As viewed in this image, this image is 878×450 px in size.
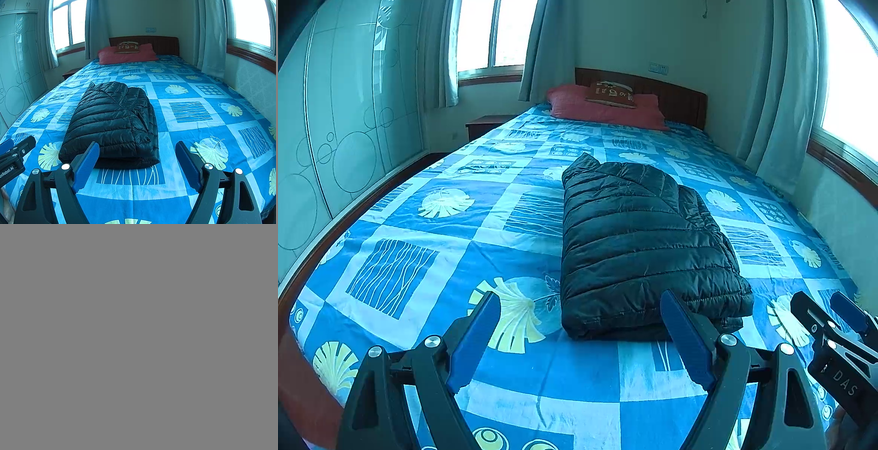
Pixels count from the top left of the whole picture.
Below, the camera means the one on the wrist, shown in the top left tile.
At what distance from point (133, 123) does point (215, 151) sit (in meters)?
0.257

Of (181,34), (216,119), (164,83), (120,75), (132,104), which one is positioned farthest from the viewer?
(181,34)

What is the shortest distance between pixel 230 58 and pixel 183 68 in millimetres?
544

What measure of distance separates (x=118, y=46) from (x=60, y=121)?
4.660ft

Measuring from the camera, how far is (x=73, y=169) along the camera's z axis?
6.9 cm

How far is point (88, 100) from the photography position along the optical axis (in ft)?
1.206

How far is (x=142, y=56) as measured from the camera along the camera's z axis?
139.9cm

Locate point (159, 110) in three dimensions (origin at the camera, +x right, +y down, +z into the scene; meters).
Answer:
(0.089, -0.008, 0.467)

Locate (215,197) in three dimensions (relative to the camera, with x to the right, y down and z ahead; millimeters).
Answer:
(45, 49, 41)

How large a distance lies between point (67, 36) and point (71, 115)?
7.243ft

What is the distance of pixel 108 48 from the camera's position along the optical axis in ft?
4.975

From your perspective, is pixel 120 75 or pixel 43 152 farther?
pixel 120 75

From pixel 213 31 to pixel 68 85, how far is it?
3.875ft

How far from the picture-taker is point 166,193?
0.618 ft

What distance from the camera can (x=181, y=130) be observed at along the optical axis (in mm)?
360

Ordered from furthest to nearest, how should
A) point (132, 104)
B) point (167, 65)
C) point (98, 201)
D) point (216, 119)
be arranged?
1. point (167, 65)
2. point (216, 119)
3. point (132, 104)
4. point (98, 201)

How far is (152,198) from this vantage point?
18.3 centimetres

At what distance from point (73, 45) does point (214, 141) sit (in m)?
2.473

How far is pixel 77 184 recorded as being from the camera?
0.202 ft

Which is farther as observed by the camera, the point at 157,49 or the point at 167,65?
the point at 157,49

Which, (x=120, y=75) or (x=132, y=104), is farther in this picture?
(x=120, y=75)

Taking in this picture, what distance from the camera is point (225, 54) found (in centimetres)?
57.1

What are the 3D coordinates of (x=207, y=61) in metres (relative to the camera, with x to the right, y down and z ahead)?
(0.523, -0.383, 0.704)
